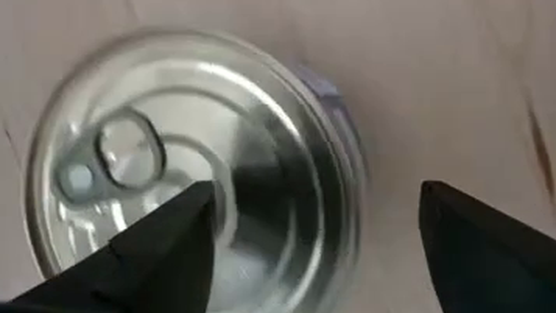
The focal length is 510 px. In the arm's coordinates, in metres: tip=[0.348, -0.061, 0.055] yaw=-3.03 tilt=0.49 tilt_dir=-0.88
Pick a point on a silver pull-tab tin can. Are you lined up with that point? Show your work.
Silver pull-tab tin can: pixel (265, 165)
Spot straight below the gripper: (318, 202)
Error right in the image ~ -0.012 m
Error up in the image ~ 0.008 m
Image right, in the arm's axes = (cos(yaw), sin(yaw)) = (cos(-3.03), sin(-3.03)) = (-0.994, -0.111)
Image up, in the arm's axes = (-sin(yaw), cos(yaw)) = (0.111, -0.994)
Move = error right * image right + error up * image up = -0.012 * (-0.994, -0.111) + 0.008 * (0.111, -0.994) = (0.013, -0.007) m
New position = tip + move = (0.348, -0.061) + (0.013, -0.007) = (0.361, -0.068) m
Length of the move = sqrt(0.013**2 + (-0.007)**2) = 0.015 m
Lined up (within 0.02 m)? 0.015 < 0.02, so yes
